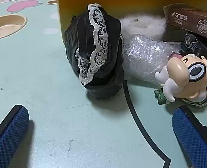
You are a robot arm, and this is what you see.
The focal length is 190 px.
Compute the norm of the vector from the point at (171, 76) to the cartoon figurine seen at (187, 75). Measure in mm. A rough figure will do.
12
Estimate the distance from the camera to the white fluffy ball seen at (143, 23). Measure in mm. A rough figure will do.
166
Would you say the brown carton seen at (197, 21) lies more than 70 millimetres from where the camera is? (Y/N)
Y
Tell me the distance from the camera to the point at (36, 157). Measure in mm. A rough figure will do.
111
